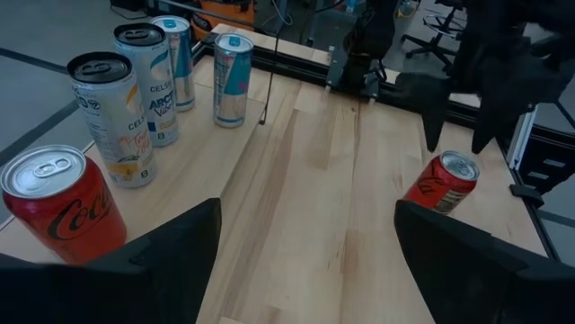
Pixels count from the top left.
Q1. If the white can at (104, 82) switched sides relative to the gripper, would it end up on the camera's right? Answer in JSON.
A1. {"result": "yes"}

Q2. Tearing strips off a print of this image starting at its bottom, which of the white can at (104, 82) or the red can at (57, 196) is torn away first? Answer in JSON.
A2. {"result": "the red can"}

Q3. If this photo were flipped upside down, would the white can at (104, 82) appear above the red can at (57, 196)? Answer in JSON.
A3. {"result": "no"}

